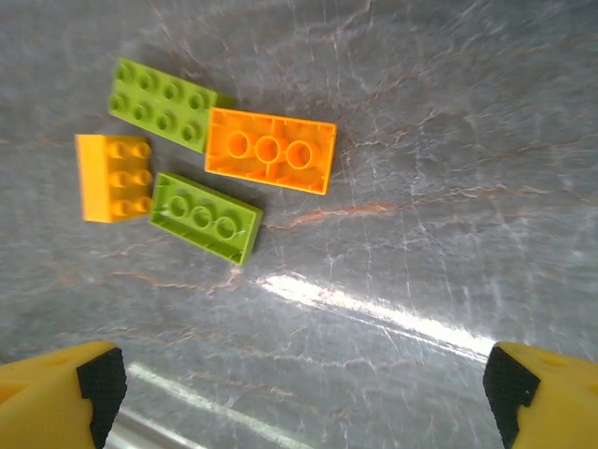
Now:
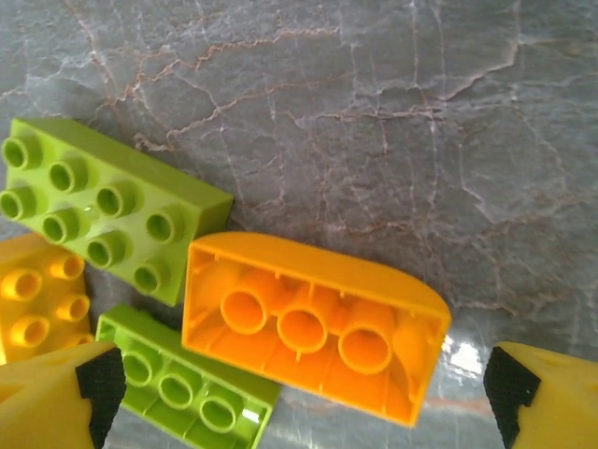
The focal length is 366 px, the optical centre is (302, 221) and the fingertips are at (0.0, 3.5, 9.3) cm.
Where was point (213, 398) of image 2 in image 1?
[222, 217]
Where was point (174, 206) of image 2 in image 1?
[203, 90]
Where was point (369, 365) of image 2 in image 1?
[302, 163]
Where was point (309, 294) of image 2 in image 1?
[271, 129]
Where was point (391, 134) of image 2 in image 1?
[315, 51]
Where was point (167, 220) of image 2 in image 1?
[200, 96]
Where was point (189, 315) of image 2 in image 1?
[209, 152]
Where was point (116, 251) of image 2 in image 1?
[172, 120]
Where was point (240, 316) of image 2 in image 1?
[236, 148]
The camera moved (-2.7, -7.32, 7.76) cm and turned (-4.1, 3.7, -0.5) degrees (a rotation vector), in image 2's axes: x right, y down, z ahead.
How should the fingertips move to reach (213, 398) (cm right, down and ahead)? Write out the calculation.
In image 1: (222, 217)
Lens distortion: small
With the camera's turn undone = (222, 217) rotated by (4.1, -3.7, 0.5) degrees = (197, 190)
Parallax in y = 190 - 398 = -208 px
Pixels from centre = 190 - 221 = -31 px
Depth = (focal length * move down - pixels from centre * move ahead) / parallax = (366 * (-7.32) - (-31) * 7.76) / (-208) = (-2679.12 - (-240.56)) / (-208) = -2438.56 / (-208) = 11.7 cm
Right of the camera = (x - centre x) * depth / focal length = (213 - 302) * 11.7 / 366 = -2.8 cm
Down from the camera = (y - centre y) * depth / focal length = (398 - 221) * 11.7 / 366 = 5.7 cm
From the fingertips = (right, down, depth) - fingertips = (-2.8, 5.7, 11.7) - (0.0, 3.5, 9.3) = (-2.8, 2.2, 2.4) cm
Between the fingers? no
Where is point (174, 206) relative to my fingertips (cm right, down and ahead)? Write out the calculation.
In image 1: (203, 90)
Lens distortion: small
With the camera's turn undone = (203, 90) rotated by (4.1, -3.7, 0.5) degrees = (175, 56)
Parallax in y = 56 - 206 = -150 px
Pixels from centre = 56 - 221 = -165 px
Depth = (focal length * move down - pixels from centre * move ahead) / parallax = (366 * (-7.32) - (-165) * 7.76) / (-150) = (-2679.12 - (-1280.4)) / (-150) = -1398.72 / (-150) = 9.3 cm
Right of the camera = (x - centre x) * depth / focal length = (174 - 302) * 9.3 / 366 = -3.3 cm
Down from the camera = (y - centre y) * depth / focal length = (206 - 221) * 9.3 / 366 = -0.4 cm
From the fingertips = (right, down, depth) - fingertips = (-3.3, -0.4, 9.3) - (0.0, 3.5, 9.3) = (-3.3, -3.9, 0.0) cm
Between the fingers? no
